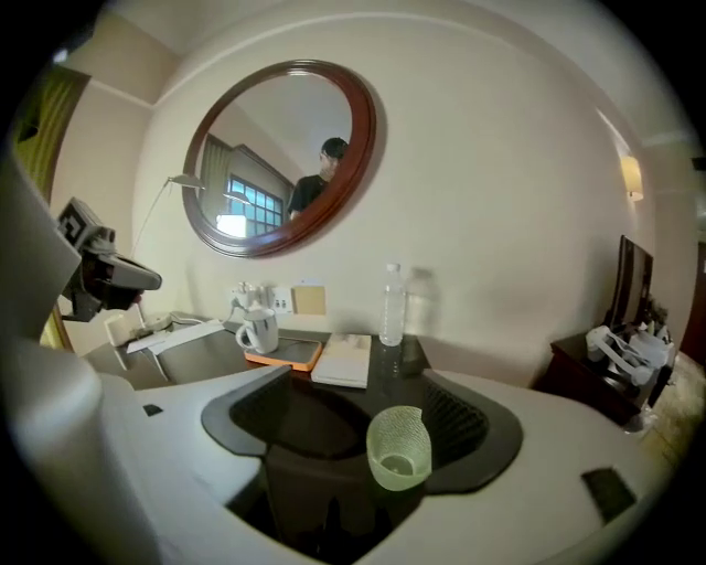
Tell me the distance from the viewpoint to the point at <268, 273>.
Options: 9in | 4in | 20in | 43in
20in
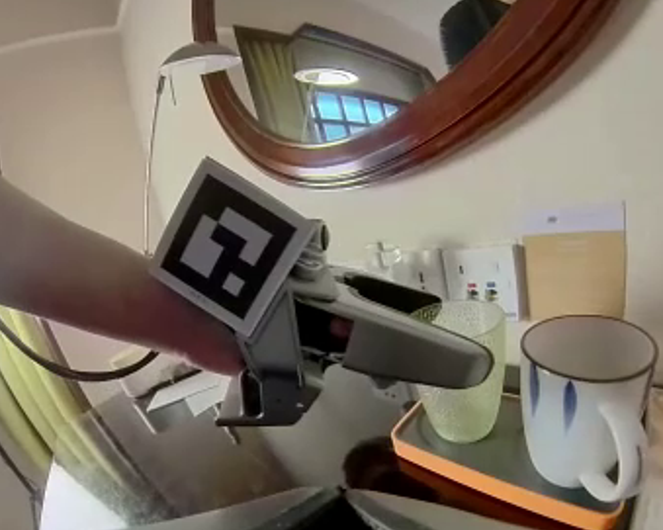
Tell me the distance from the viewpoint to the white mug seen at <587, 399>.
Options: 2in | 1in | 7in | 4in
4in
